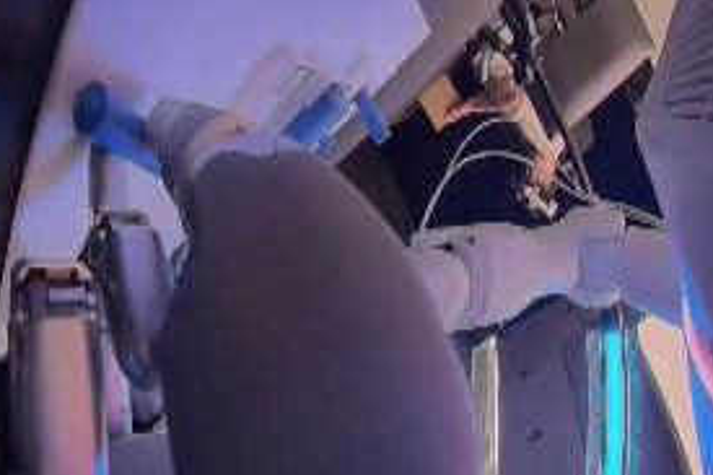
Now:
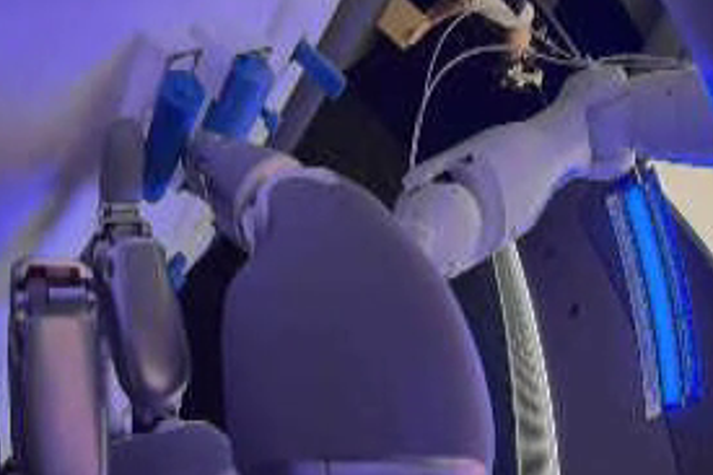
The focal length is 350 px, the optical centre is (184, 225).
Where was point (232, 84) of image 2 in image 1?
[319, 104]
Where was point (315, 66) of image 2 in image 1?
[367, 111]
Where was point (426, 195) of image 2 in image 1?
[426, 257]
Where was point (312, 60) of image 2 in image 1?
[366, 107]
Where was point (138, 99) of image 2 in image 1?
[260, 85]
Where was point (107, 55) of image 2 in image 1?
[262, 49]
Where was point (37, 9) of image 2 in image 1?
[249, 6]
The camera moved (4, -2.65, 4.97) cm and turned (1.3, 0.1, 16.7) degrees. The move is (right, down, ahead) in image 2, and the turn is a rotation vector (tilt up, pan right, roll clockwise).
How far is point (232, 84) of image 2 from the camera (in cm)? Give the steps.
Match in image 1: (319, 104)
Lens distortion: too large to triangulate
Estimated depth: about 13.8 cm
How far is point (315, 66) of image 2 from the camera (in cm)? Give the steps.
Match in image 1: (367, 111)
Lens distortion: too large to triangulate
Estimated depth: about 23.3 cm
